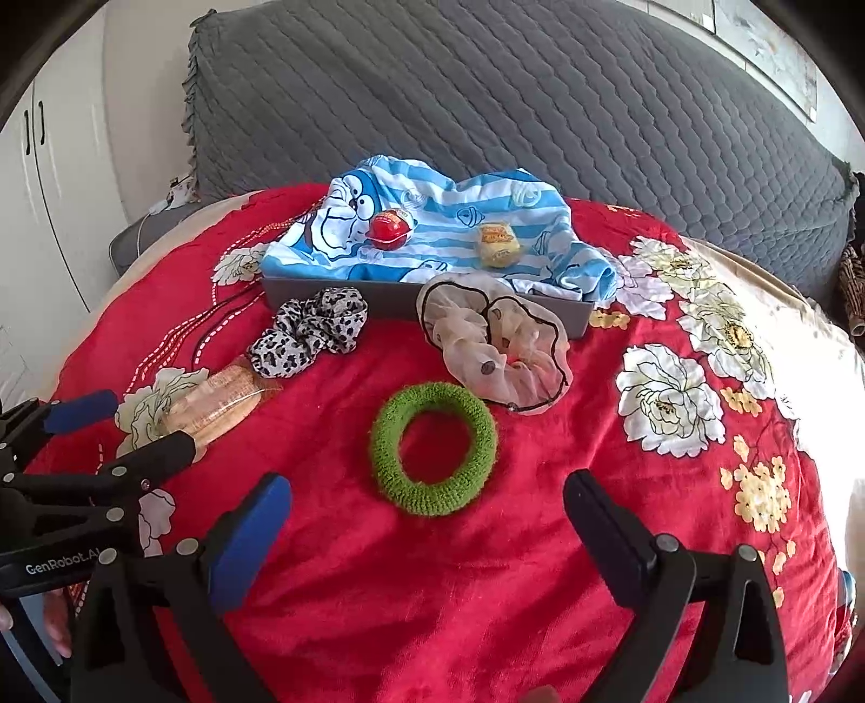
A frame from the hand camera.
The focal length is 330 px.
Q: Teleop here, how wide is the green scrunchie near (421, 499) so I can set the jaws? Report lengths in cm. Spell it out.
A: seven centimetres
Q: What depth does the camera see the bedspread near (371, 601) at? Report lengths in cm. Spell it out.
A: thirteen centimetres
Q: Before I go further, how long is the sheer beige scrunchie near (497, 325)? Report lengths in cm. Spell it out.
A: eleven centimetres
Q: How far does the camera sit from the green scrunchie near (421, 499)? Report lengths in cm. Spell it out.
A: sixteen centimetres
